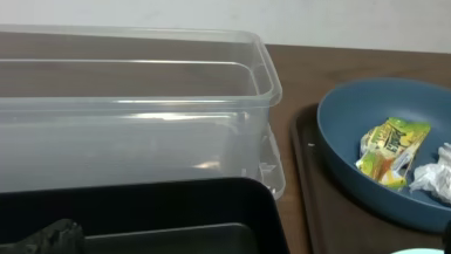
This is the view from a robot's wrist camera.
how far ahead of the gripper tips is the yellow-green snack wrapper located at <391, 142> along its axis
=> Roughly 0.256m.
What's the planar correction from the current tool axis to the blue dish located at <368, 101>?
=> To center the blue dish located at <368, 101> on the tool axis, the gripper moves 0.117m to the right and 0.111m down.
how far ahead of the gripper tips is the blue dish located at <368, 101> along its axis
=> Roughly 0.311m.
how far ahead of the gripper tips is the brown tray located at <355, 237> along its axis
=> Roughly 0.154m.
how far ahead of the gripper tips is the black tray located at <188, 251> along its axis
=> Roughly 0.131m.
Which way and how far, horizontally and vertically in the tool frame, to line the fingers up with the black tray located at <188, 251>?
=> To line the gripper up with the black tray located at <188, 251> in its own frame, it should move 0.054m to the left and 0.146m down.
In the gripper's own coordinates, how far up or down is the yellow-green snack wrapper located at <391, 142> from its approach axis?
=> It's 0.131m down in the gripper's frame.
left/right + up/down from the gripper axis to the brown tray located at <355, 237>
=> Move the gripper 0.074m to the right and 0.156m down.
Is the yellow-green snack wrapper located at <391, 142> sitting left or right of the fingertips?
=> Easy: right.
